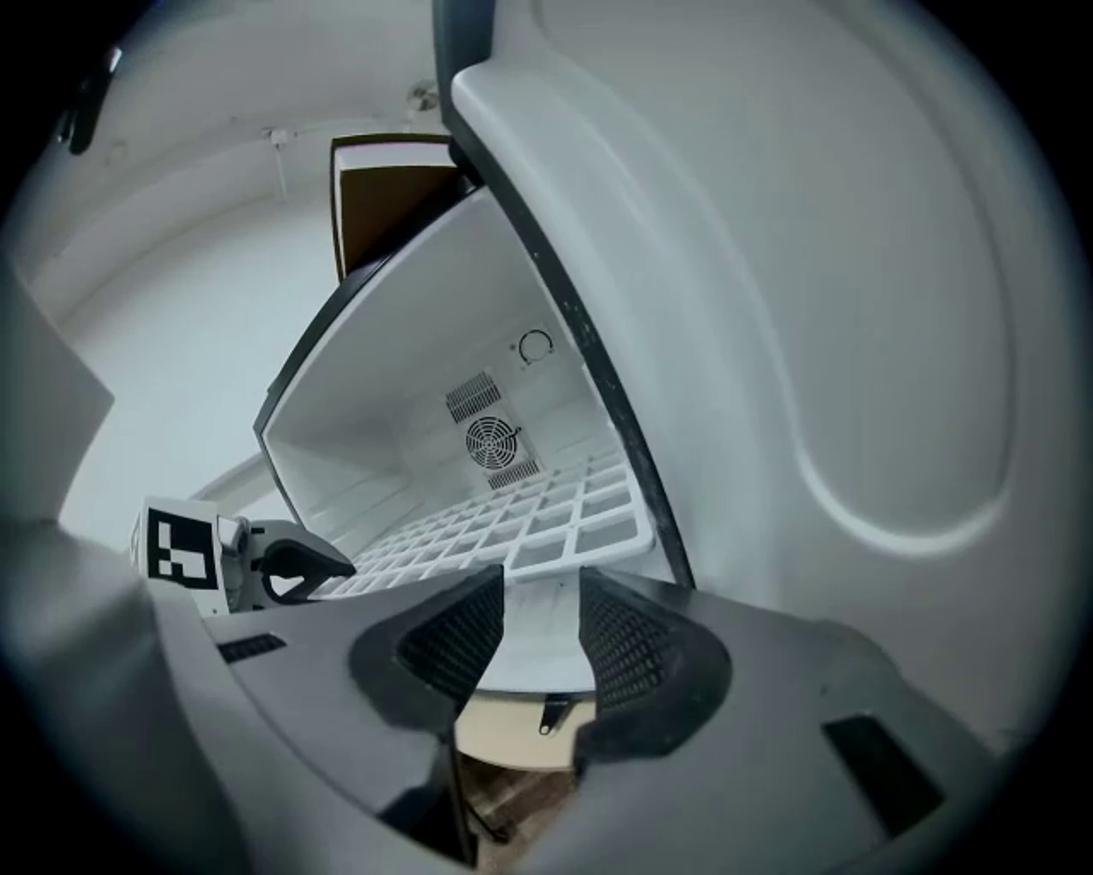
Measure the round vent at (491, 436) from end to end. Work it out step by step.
Physical size ~ 7.9 cm
Opposite edges: (491, 417), (491, 469)
Apparent size = 469 - 417 = 52 px
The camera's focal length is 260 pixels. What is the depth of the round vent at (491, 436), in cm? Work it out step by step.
Depth = focal length * physical size / apparent size = 260 * 7.9 / 52 = 39.5 cm
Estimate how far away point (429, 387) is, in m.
0.385
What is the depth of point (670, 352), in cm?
5.1
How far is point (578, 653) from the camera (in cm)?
25.2
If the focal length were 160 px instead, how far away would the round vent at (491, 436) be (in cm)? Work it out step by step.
Depth = focal length * physical size / apparent size = 160 * 7.9 / 52 = 24.3 cm
